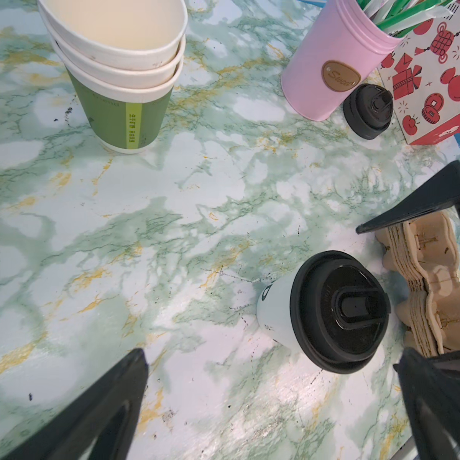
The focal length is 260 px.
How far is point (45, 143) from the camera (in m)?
0.25
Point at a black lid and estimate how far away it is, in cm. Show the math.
Location: (369, 102)
Edge pixels: (351, 127), (389, 92)
Size in the image = √((389 - 351)² + (127 - 92)²) = 52 px
Actual size ≈ 9.7 cm
Depth = focal length × actual size / size in the image = 260 × 9.7 / 52 = 48.5 cm
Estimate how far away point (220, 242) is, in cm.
29.8
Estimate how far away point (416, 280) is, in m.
0.35
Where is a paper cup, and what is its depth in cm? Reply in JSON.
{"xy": [124, 112], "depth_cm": 21.1}
